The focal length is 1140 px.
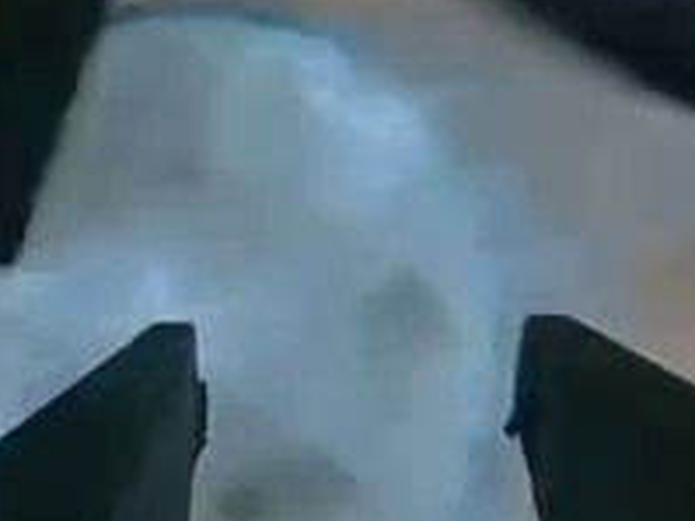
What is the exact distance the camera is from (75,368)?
0.822 ft

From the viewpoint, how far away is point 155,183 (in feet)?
0.820

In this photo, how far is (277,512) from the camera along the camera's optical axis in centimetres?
25.5

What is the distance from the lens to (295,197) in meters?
0.253

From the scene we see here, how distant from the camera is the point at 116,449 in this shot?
0.249 ft

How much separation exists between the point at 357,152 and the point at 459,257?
1.28 inches

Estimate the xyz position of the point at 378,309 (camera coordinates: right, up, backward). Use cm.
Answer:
(0.6, -1.0, -25.5)

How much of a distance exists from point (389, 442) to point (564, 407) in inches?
6.39

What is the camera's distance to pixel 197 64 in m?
0.251

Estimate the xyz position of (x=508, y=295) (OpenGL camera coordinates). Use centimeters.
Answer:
(3.5, -0.7, -25.9)

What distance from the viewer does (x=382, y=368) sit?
0.839ft

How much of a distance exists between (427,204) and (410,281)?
1.8 cm

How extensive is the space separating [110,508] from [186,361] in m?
0.028

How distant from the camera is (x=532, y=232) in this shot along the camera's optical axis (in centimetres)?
25.9

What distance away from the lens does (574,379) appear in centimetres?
9.4

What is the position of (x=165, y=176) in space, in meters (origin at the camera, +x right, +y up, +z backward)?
(-0.041, 0.019, -0.250)
